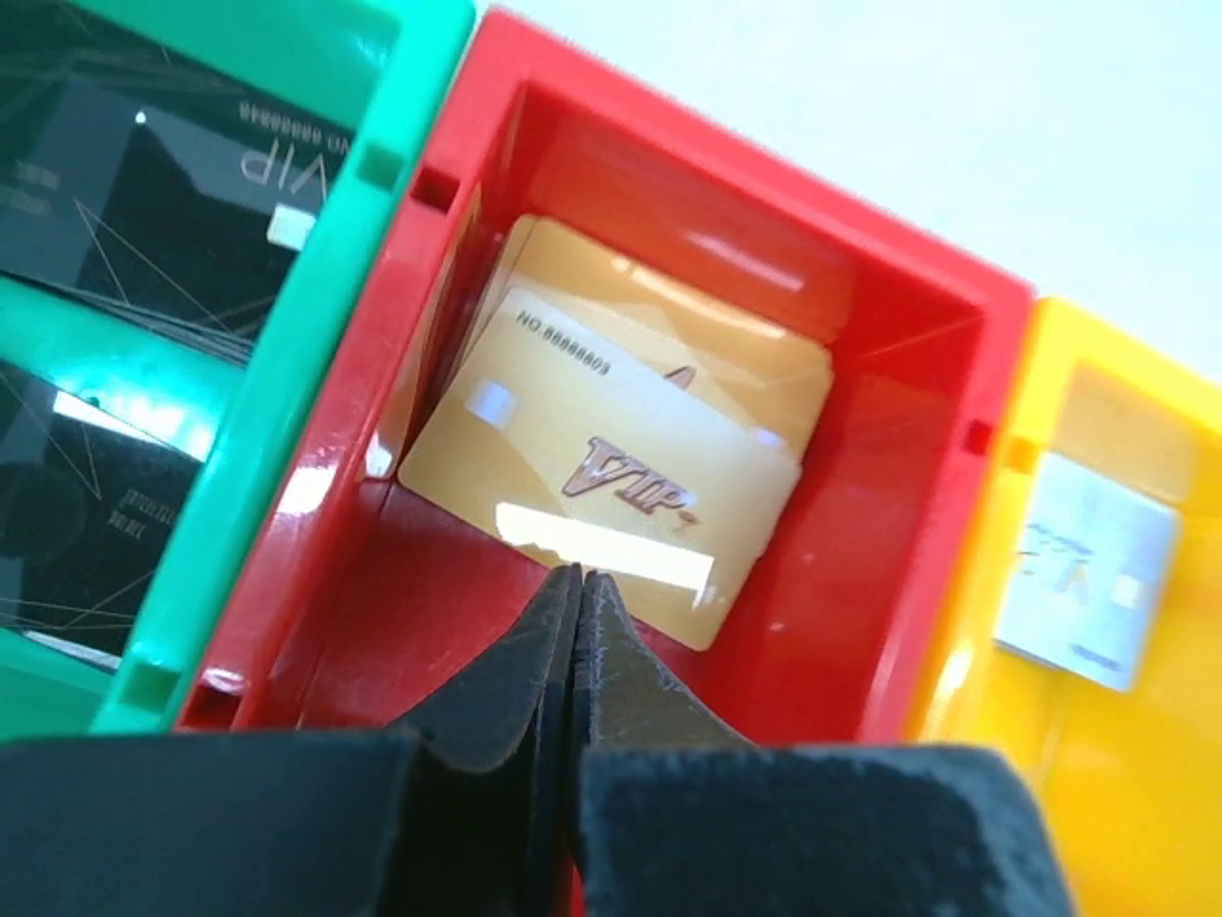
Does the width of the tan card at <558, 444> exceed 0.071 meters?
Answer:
No
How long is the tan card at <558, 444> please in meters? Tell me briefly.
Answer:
Estimated 0.086 meters.
